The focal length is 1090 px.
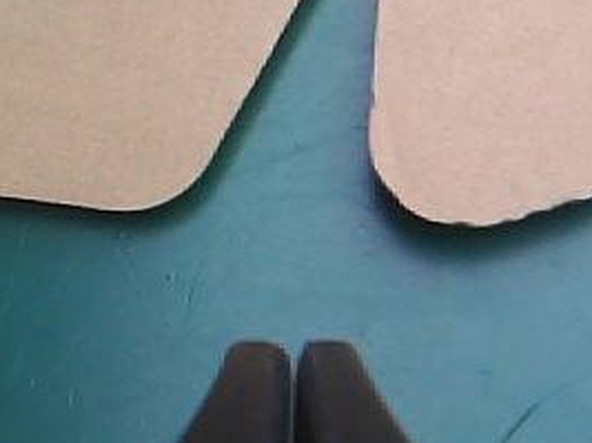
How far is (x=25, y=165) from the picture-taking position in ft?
0.780

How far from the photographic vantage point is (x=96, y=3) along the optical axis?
0.808ft

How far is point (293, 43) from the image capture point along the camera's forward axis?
241mm

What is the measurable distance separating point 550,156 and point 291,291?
59mm

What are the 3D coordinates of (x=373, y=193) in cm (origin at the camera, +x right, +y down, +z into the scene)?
(1.6, -0.6, 22.8)

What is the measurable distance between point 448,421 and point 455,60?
73 mm

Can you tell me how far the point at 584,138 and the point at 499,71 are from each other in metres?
0.022

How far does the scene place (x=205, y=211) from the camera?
0.765 feet

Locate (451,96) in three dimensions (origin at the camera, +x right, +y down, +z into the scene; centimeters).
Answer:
(3.2, -2.6, 22.3)

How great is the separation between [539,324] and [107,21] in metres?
0.115

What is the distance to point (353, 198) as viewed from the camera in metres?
0.229

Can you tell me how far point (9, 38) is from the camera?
0.247 m

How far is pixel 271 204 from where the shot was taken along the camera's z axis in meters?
0.232

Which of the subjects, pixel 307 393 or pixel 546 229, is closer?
pixel 307 393

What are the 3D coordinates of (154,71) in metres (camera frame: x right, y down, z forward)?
(-0.031, -0.033, 0.240)

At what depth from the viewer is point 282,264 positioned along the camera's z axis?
228 mm

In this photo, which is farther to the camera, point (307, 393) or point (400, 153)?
point (400, 153)

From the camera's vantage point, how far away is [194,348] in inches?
8.87

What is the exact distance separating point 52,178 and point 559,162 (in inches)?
4.20

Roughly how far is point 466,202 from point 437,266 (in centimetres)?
1.4
